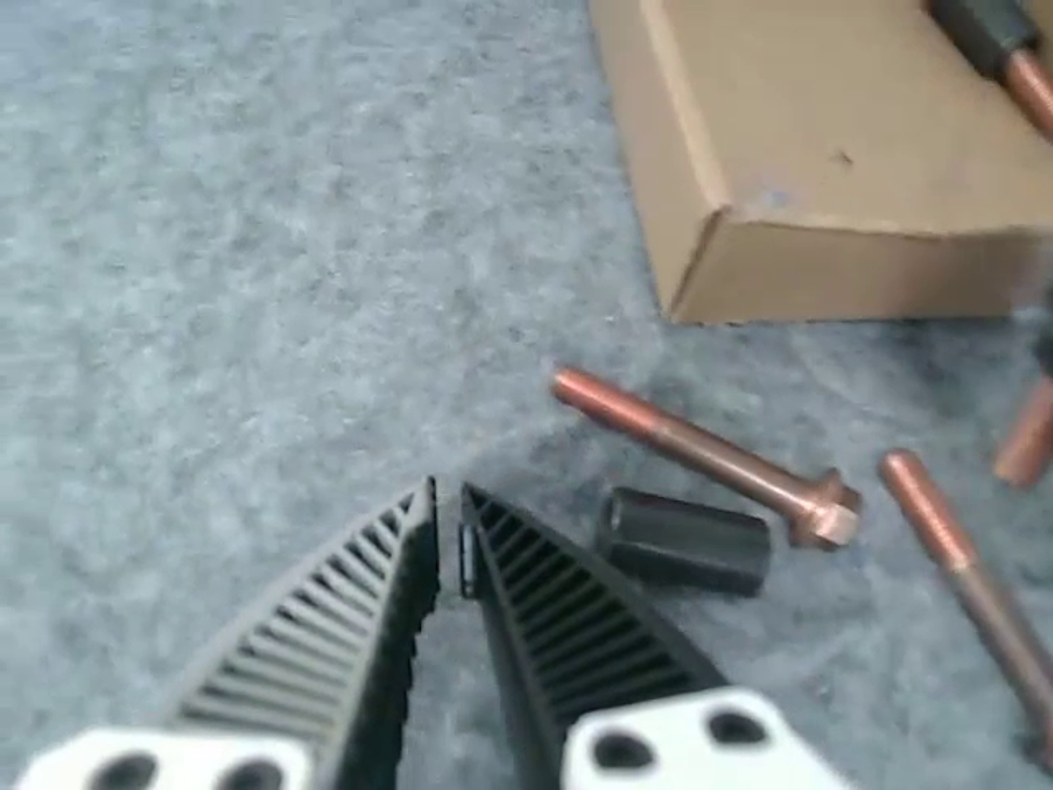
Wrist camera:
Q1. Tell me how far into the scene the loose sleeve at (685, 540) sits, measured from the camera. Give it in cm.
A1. It's 14.6 centimetres away.

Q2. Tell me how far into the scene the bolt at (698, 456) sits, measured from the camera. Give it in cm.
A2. It's 16.2 centimetres away.

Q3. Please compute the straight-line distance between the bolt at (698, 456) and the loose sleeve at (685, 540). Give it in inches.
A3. They're about 0.9 inches apart.

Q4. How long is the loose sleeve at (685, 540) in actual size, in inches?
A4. It measures roughly 1.3 inches.

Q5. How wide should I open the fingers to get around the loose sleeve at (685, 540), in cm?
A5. That'd be about 1.7 centimetres.

